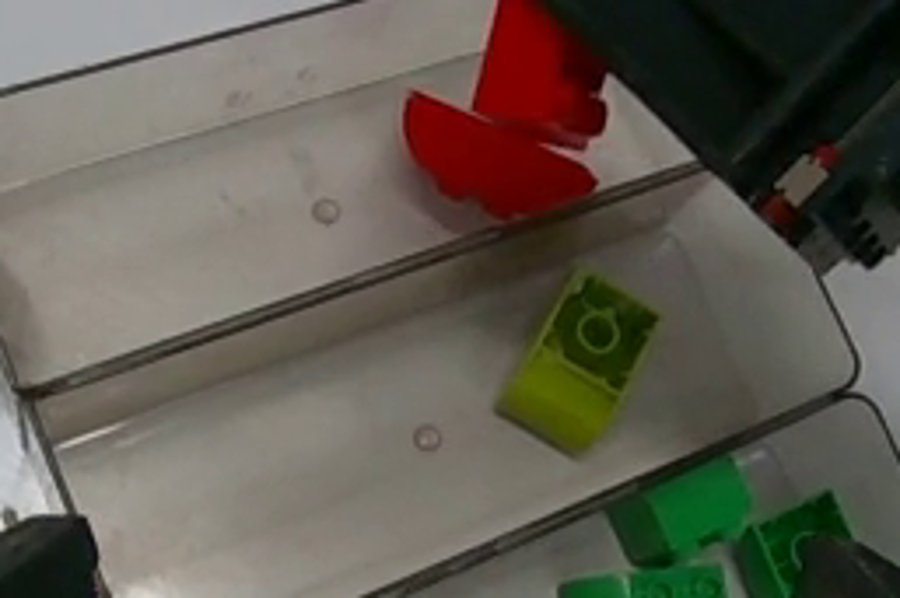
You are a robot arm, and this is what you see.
From the camera, how far is the small green lego near (569, 389) in millimeters? Just the number.
418
how big is the small green lego near (569, 389) lengthwise
(Unit: millimeters) Just the number.
52
How wide does the small green lego near (569, 389) measure in millimeters? Just the number.
32
